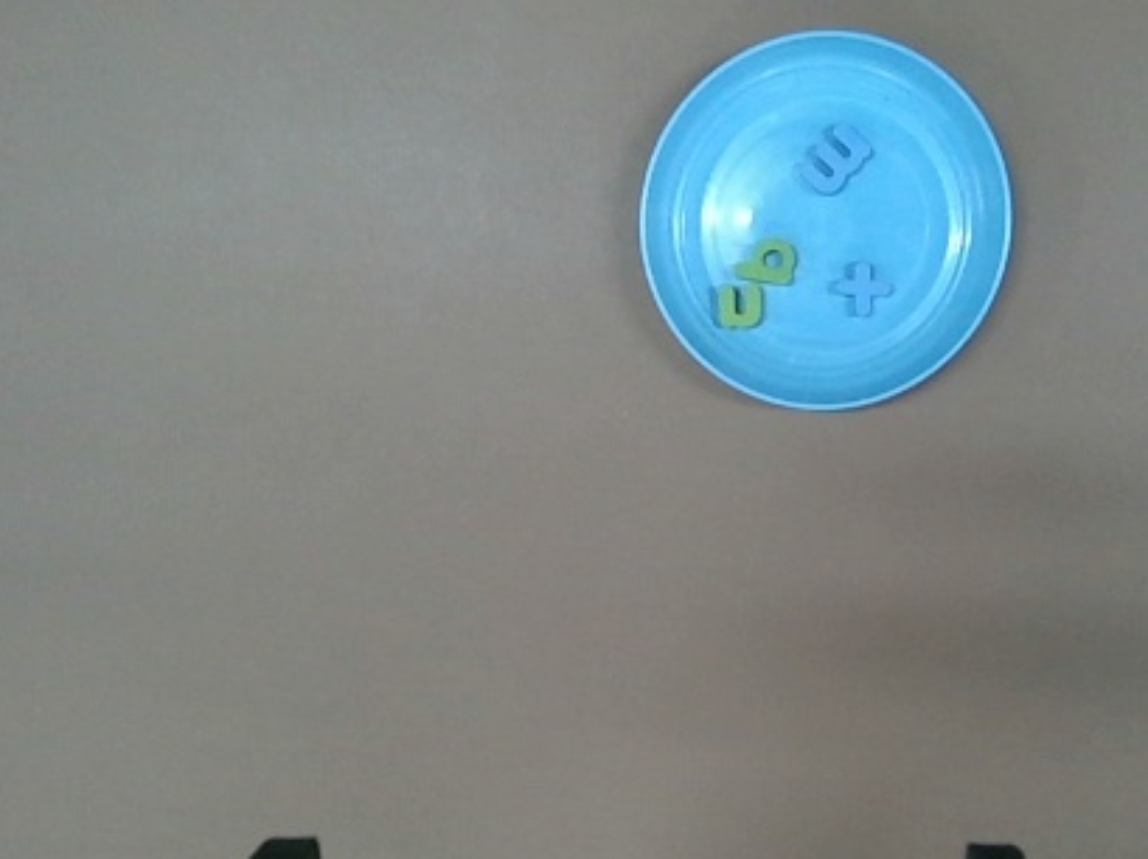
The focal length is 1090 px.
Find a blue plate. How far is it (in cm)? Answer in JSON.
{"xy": [829, 200], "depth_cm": 60.1}
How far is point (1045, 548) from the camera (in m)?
0.636
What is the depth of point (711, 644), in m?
0.651
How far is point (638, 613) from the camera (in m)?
0.650
